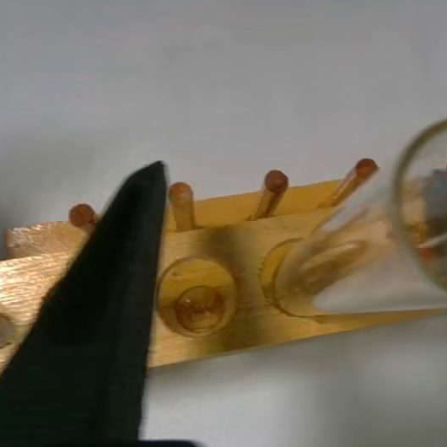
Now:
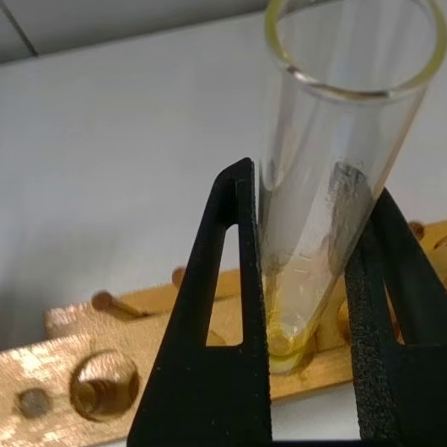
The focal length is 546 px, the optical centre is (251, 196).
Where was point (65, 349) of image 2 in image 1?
[36, 269]
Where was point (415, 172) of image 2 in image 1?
[430, 109]
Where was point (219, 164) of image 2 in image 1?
[215, 81]
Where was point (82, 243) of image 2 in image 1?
[52, 156]
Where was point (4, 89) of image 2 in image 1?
out of view
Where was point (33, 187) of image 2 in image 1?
out of view
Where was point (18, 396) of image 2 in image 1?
out of view
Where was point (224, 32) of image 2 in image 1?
out of view
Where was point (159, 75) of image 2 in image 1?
out of view
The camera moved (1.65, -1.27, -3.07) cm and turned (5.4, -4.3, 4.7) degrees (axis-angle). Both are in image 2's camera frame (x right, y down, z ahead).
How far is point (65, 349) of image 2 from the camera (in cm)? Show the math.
In image 1: (36, 269)
Lens distortion: small
With the camera's turn undone = (36, 269) rotated by (-5.4, 4.3, -4.7) degrees = (87, 335)
Disparity in x = 87 - 65 = 22 px
Pixels from centre = 87 - 251 = -164 px
Depth = (focal length * move right - pixels from centre * move ahead) / disparity = (546 * 1.65 - (-164) * (-3.07)) / 22 = (900.9 - 503.48) / 22 = 397.42 / 22 = 18.1 cm
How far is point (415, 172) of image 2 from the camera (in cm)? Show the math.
In image 1: (430, 109)
Lens distortion: small
With the camera's turn undone = (430, 109) rotated by (-5.4, 4.3, -4.7) degrees = (468, 143)
Disparity in x = 468 - 415 = 53 px
Pixels from centre = 468 - 251 = 217 px
Depth = (focal length * move right - pixels from centre * move ahead) / disparity = (546 * 1.65 - 217 * (-3.07)) / 53 = (900.9 - (-666.19)) / 53 = 1567.09 / 53 = 29.6 cm
